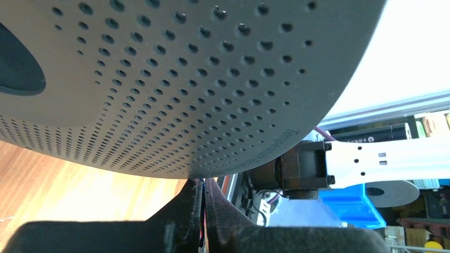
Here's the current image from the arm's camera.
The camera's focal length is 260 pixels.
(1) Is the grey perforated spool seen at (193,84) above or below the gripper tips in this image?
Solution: above
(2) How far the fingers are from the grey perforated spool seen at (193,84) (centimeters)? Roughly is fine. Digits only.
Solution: 9
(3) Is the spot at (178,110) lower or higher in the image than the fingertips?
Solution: higher
